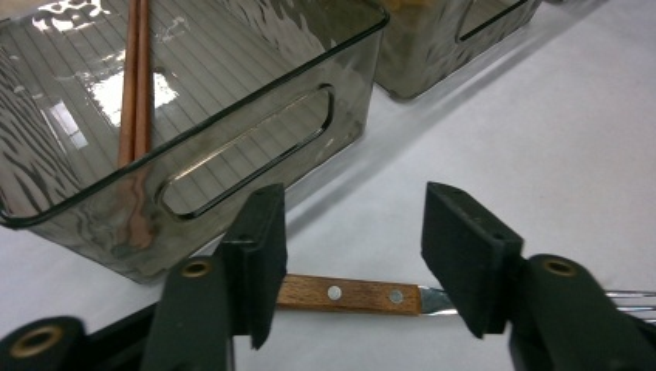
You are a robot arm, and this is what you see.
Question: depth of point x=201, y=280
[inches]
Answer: 2.6 inches

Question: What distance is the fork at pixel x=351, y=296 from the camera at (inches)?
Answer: 5.8 inches

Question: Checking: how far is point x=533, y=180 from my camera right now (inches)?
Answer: 7.5 inches

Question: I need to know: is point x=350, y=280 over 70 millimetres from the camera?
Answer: yes

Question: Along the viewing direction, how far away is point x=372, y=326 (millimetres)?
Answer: 150 millimetres

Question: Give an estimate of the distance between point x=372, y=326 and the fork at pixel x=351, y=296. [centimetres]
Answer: 1.8 centimetres

